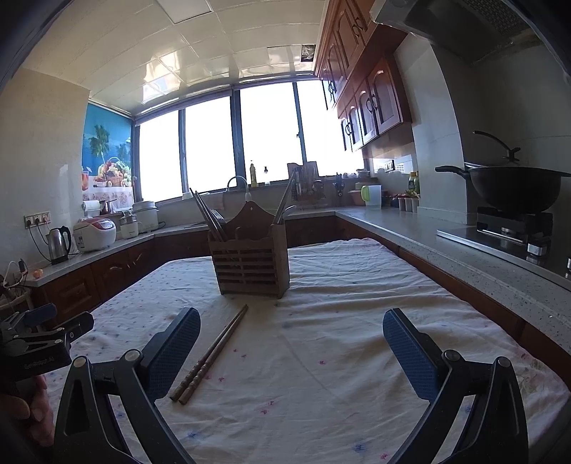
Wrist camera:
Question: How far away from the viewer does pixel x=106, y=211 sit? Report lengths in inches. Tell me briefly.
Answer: The camera is separated from pixel x=106, y=211 by 58.3 in.

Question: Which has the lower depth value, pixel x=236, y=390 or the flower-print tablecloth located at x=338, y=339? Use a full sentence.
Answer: The nearer to the camera, of pixel x=236, y=390 and the flower-print tablecloth located at x=338, y=339, is pixel x=236, y=390.

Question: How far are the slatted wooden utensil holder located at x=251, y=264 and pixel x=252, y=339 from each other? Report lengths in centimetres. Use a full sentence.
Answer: distance from the slatted wooden utensil holder located at x=251, y=264 to pixel x=252, y=339 is roughly 16.0 cm

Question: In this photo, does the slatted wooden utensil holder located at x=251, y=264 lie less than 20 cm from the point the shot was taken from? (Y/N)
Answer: N

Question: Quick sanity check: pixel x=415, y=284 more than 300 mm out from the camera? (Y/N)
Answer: Y

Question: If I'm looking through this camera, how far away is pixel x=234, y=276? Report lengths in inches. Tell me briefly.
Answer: The camera is separated from pixel x=234, y=276 by 17.0 in.

